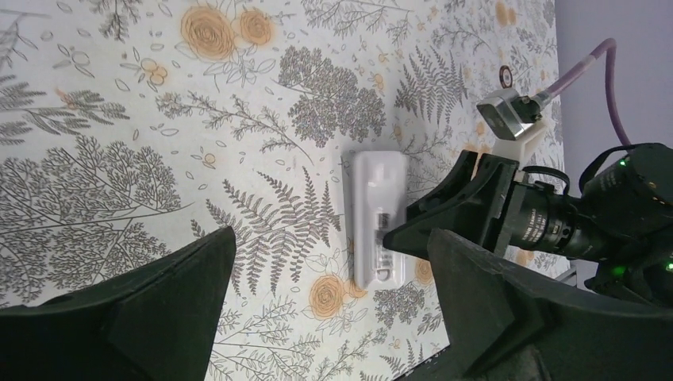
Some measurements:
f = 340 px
How far is the surface at (431, 294) from me, looking through this camera? Use inches. Roughly is fine. Format: JSON
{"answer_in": 16}
please estimate depth for the surface at (26, 182)
Use inches. Roughly is fine. Format: JSON
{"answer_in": 7}
At what distance from the camera does the surface at (309, 363) appear? Use inches. Roughly is fine. Format: JSON
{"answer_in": 12}
distance camera the surface at (376, 70)
Use inches. Roughly is fine. Format: JSON
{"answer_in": 14}
distance camera the surface at (365, 185)
Use inches. Roughly is fine. Format: JSON
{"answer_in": 12}
Depth estimate for the surface at (147, 311), please. Use inches. Roughly is fine. Format: JSON
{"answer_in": 3}
Depth estimate for the surface at (129, 245), please. Use inches. Roughly is fine. Format: JSON
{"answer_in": 8}
Now find how far the surface at (309, 363) is from the surface at (26, 182). Use inches. Roughly is fine. Format: JSON
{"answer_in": 10}
